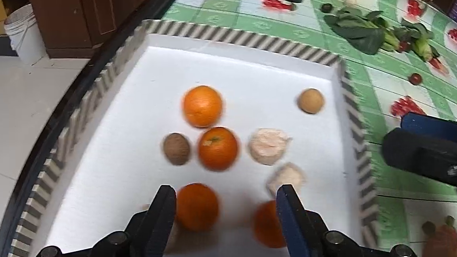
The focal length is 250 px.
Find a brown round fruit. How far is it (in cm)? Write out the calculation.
Location: (176, 148)
Edges: (176, 133), (176, 165)
Size in the image = 165 − 133 = 32 px
Actual size ≈ 2.4 cm
Distance = focal length × actual size / size in the image = 250 × 2.4 / 32 = 18.8 cm
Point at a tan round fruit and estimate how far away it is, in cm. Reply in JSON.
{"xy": [311, 100], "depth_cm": 21.6}
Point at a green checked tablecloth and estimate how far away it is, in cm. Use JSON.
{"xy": [388, 90], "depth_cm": 27.9}
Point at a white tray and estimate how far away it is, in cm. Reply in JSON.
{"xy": [230, 58], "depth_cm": 26.4}
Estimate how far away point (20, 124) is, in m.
1.009
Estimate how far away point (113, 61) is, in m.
0.198
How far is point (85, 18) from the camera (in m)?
1.141
